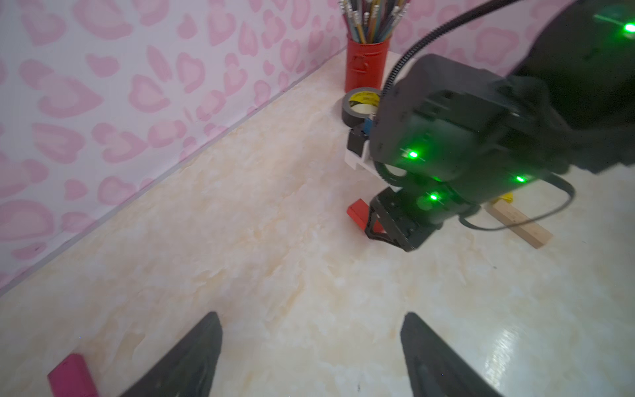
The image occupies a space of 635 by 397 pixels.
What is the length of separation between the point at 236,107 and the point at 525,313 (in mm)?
619

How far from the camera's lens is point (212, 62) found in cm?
44.9

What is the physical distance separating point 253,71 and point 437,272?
533mm

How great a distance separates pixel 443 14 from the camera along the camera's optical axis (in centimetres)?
56.4

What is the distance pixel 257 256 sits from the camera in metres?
0.345

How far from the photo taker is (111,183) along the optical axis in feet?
1.375

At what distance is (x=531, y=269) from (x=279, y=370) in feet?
1.178

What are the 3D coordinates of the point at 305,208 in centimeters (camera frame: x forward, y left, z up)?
(38.6, 1.0, -1.8)

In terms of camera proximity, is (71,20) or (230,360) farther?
(71,20)

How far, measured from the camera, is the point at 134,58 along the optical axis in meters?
0.359

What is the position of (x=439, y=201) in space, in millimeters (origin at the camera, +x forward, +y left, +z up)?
(179, -103, -4)

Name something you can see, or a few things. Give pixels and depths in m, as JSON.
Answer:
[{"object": "magenta block", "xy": [70, 376], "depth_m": 0.267}]

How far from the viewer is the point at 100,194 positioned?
41.4 cm

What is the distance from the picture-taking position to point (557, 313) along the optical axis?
0.907 ft

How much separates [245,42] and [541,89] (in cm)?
51.2

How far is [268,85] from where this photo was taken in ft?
1.885

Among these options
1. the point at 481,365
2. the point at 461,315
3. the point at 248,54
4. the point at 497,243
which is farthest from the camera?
the point at 248,54

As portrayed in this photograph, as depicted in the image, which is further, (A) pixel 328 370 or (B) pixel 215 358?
(A) pixel 328 370
